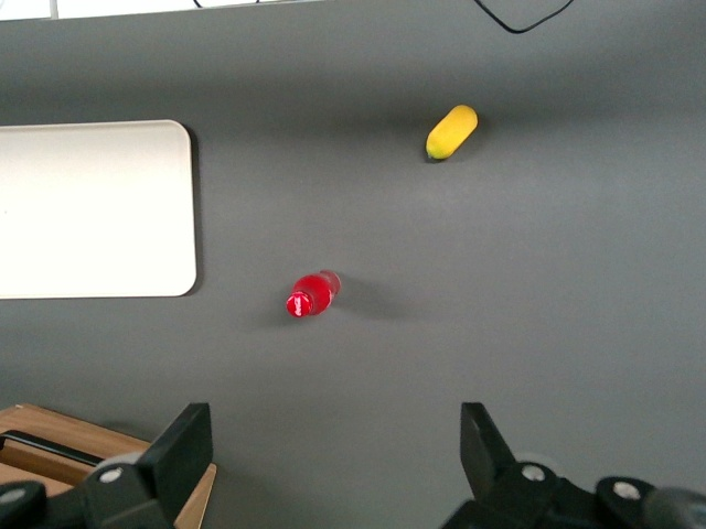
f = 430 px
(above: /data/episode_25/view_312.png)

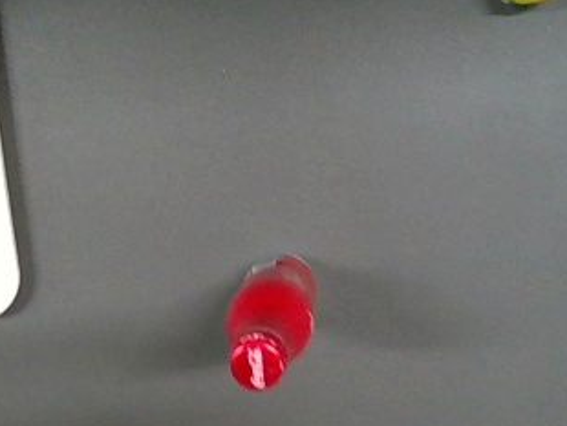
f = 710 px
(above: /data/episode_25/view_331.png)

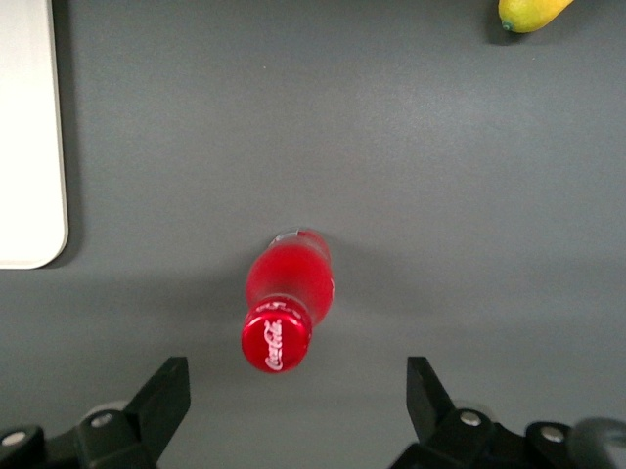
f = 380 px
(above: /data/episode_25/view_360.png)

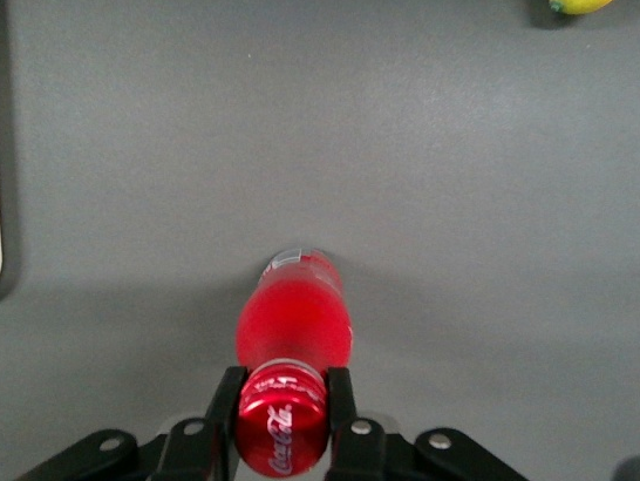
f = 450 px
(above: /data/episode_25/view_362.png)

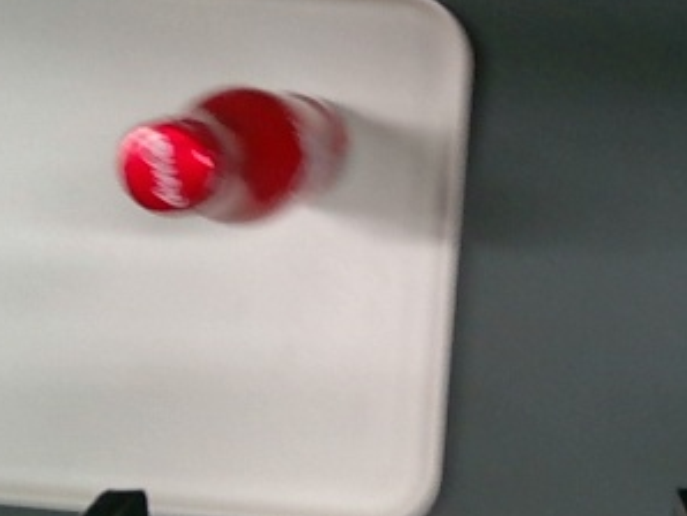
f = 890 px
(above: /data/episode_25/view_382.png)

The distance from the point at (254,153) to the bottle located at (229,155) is 0.018 meters.
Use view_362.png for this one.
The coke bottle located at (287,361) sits 0.135 meters from the camera.
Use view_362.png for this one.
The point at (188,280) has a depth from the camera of 0.310 meters.
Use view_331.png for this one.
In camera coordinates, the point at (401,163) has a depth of 0.513 meters.
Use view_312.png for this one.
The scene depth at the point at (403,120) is 0.630 meters.
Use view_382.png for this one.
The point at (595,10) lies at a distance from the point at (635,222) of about 0.105 meters.
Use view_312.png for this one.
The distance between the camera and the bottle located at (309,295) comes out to 0.480 meters.
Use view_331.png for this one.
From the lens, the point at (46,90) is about 0.515 meters away.
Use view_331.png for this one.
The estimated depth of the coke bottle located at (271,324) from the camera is 0.371 meters.
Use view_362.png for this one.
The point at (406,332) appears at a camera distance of 0.322 meters.
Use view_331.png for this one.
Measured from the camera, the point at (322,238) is 0.520 meters away.
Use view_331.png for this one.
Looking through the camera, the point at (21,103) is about 0.517 meters away.
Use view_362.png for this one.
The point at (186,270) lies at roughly 0.309 meters from the camera.
